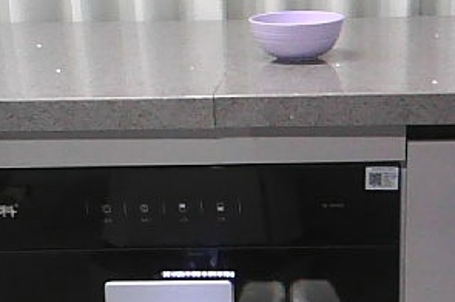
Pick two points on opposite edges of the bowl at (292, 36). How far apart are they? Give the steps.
Real size ≈ 11.4 cm
Endpoints: (255, 36), (338, 36)
Size in pixels = 338 - 255 = 83 px
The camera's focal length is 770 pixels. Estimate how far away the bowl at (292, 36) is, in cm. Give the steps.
Distance = focal length * real size / size in pixels = 770 * 11.4 / 83 = 105.8 cm
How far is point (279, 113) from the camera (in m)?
0.870
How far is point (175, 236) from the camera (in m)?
0.925
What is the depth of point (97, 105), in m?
0.873
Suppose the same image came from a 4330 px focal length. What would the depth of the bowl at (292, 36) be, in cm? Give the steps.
Distance = focal length * real size / size in pixels = 4330 * 11.4 / 83 = 594.7 cm
